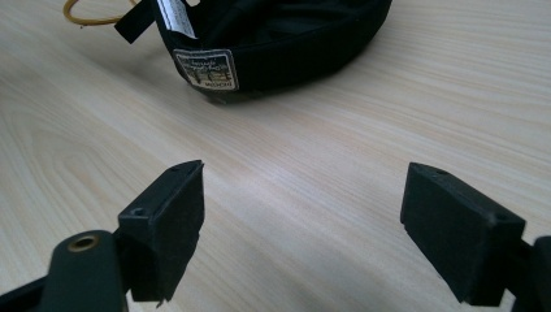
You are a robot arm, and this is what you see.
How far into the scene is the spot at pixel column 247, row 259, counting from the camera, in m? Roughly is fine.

Estimated at 0.13 meters.

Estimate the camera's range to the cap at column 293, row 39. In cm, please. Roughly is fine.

It's roughly 18 centimeters from the lens.

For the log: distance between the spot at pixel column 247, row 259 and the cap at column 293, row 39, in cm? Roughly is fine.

Around 13 centimeters, point to point.

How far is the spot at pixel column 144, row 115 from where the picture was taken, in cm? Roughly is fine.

21 centimeters or so.

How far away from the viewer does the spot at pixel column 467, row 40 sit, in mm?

About 215 millimeters.

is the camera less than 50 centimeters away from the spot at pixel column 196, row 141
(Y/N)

Y

